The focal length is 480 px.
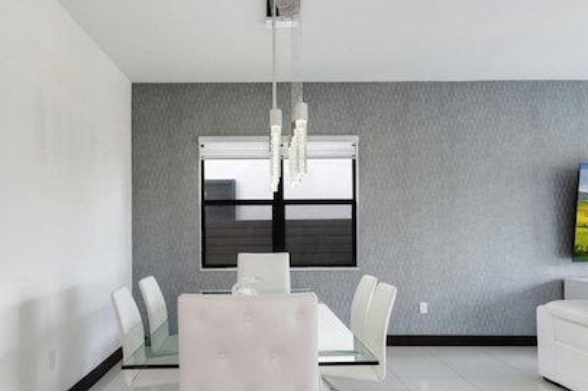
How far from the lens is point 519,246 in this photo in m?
5.27

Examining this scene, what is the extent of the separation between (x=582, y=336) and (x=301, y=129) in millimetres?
2533

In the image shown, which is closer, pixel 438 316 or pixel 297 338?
pixel 297 338

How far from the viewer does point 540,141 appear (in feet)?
17.6

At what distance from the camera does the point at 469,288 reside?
521 cm

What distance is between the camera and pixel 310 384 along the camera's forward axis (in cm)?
162

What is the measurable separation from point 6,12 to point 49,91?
0.61m

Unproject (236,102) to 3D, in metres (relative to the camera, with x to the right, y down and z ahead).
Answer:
(-0.63, -0.99, 5.21)

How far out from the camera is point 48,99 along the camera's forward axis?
3.08 meters

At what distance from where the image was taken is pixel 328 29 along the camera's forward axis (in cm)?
387

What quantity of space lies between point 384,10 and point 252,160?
2204 mm

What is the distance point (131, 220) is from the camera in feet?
16.4

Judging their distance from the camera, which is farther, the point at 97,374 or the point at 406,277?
the point at 406,277

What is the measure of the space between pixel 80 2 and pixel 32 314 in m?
2.09

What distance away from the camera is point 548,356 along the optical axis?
394 cm

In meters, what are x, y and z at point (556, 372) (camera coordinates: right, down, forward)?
(2.04, 1.39, 3.82)

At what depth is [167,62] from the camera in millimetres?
4530

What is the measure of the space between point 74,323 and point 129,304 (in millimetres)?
1003

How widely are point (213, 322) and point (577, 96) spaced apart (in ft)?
17.3

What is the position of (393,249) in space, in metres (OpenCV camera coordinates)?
(1.05, 0.59, 5.20)

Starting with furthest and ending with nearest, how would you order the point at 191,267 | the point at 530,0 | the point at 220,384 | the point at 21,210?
1. the point at 191,267
2. the point at 530,0
3. the point at 21,210
4. the point at 220,384

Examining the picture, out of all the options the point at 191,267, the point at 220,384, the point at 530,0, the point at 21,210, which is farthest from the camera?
the point at 191,267

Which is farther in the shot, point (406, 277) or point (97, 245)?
point (406, 277)
